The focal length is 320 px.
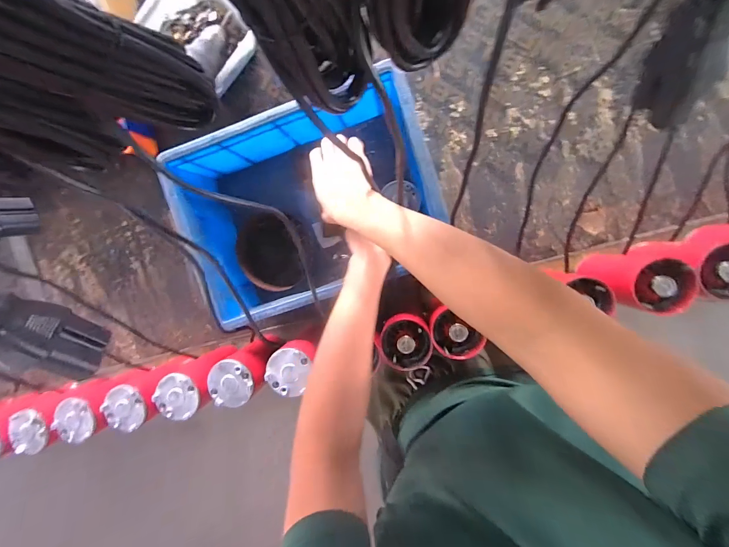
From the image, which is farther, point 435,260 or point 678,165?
point 678,165

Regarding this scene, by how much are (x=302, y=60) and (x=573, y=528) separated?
1.104 feet

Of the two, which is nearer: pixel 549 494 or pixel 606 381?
pixel 606 381

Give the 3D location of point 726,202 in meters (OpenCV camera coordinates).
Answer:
(0.593, -0.116, 0.524)

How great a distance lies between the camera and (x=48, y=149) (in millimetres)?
264

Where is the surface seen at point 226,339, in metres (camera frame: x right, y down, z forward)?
(-0.314, 0.151, 0.728)

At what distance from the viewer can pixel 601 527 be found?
0.633ft

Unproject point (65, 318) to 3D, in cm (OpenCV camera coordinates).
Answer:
(-12.2, 1.8, 13.1)

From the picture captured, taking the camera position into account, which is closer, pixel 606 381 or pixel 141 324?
pixel 606 381

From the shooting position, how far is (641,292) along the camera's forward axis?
45.0cm

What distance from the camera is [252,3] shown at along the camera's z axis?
15.3cm

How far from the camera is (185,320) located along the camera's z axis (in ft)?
2.28

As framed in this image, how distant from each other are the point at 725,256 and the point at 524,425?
15.04 inches

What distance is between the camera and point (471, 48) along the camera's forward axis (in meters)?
0.56

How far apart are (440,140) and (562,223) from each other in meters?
0.27

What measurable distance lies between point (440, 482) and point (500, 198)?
0.47 meters

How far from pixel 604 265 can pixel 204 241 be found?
2.266 ft

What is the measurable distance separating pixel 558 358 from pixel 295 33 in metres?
0.27

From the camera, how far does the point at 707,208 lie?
21.39 inches

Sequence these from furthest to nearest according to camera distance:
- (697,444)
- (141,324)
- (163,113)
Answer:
(141,324), (163,113), (697,444)

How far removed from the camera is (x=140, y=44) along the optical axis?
0.629 feet

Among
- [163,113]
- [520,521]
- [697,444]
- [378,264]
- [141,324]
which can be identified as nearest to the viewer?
[697,444]

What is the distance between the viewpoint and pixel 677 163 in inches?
21.85
